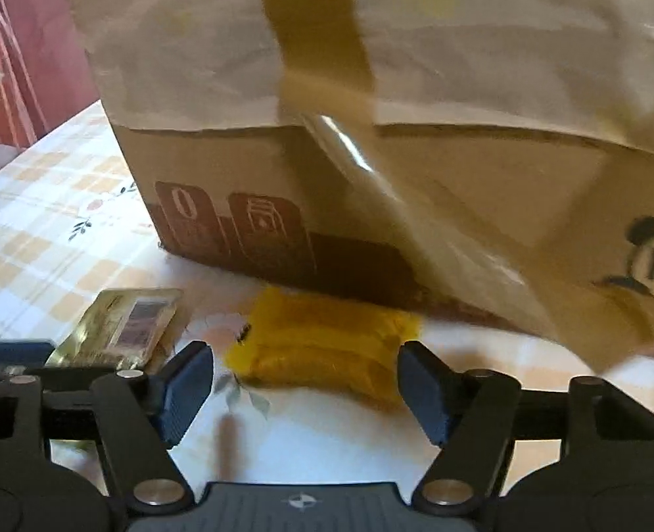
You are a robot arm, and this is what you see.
### is there a cardboard box here
yes

### Work out how far the surface at column 188, row 210 is from the surface at column 186, row 155. Give it in m.
0.032 m

### Find which of the surface at column 616, row 77 and the surface at column 55, row 317 lies farther from the camera.
the surface at column 55, row 317

